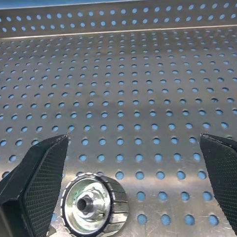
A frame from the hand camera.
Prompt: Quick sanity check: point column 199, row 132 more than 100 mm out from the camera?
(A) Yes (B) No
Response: A

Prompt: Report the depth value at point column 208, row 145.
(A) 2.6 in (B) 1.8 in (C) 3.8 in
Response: C

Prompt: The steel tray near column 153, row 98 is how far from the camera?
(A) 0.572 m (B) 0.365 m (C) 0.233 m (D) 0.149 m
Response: C

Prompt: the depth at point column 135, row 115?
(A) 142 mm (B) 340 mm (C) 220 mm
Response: C

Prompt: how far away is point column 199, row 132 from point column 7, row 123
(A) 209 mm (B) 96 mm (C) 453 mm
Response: A

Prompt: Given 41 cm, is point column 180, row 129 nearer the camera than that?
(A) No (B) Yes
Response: B

